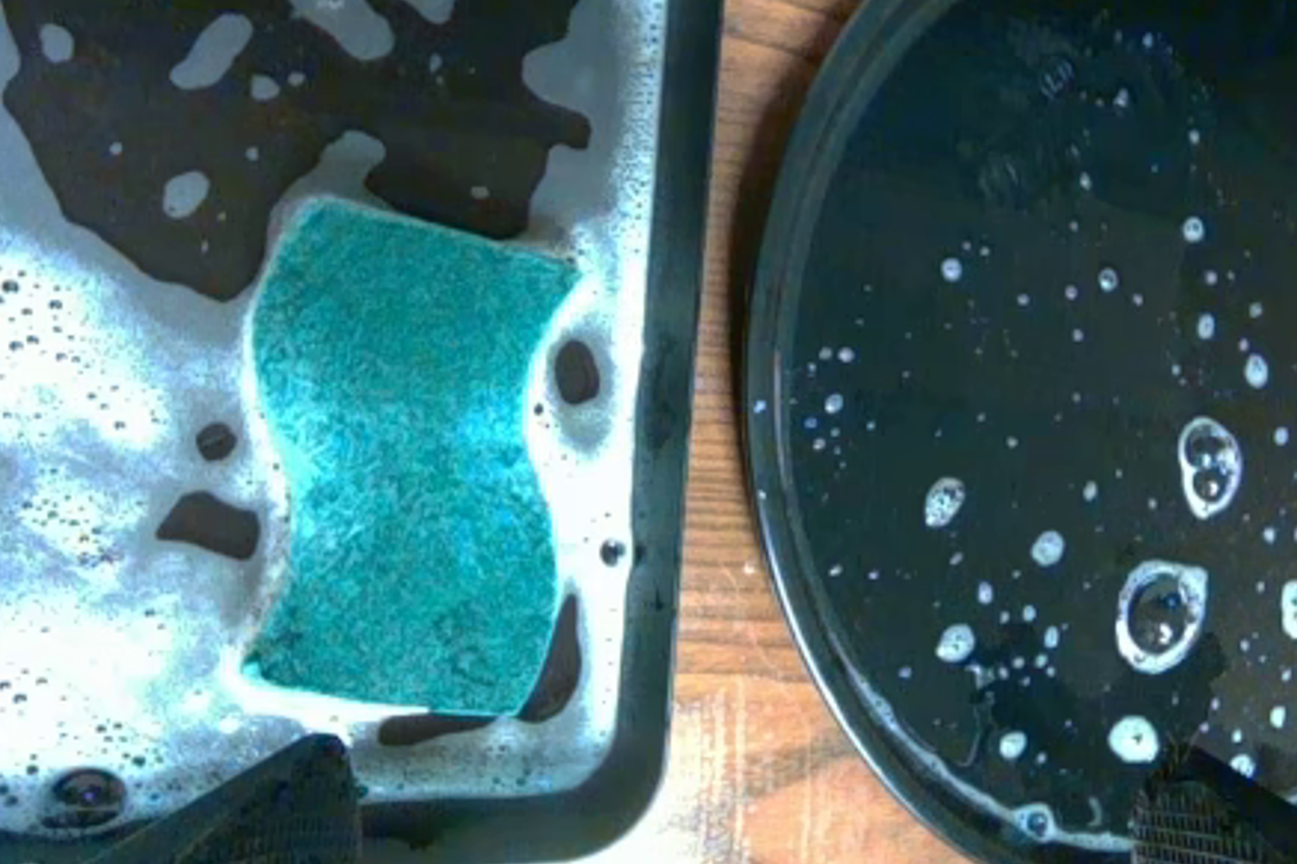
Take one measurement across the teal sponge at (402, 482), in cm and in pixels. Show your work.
Actual span ~ 11.3 cm
Edges: (388, 701), (420, 225)
Apparent span = sqrt((420 - 388)**2 + (701 - 225)**2) = 477 px
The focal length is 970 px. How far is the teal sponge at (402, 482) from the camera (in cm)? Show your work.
Depth = focal length * actual span / apparent span = 970 * 11.3 / 477 = 23.0 cm
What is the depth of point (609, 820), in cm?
25.8
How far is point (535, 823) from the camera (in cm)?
25.4
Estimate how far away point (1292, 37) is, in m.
0.35
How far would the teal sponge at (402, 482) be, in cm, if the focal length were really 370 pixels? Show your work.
Depth = focal length * actual span / apparent span = 370 * 11.3 / 477 = 8.8 cm
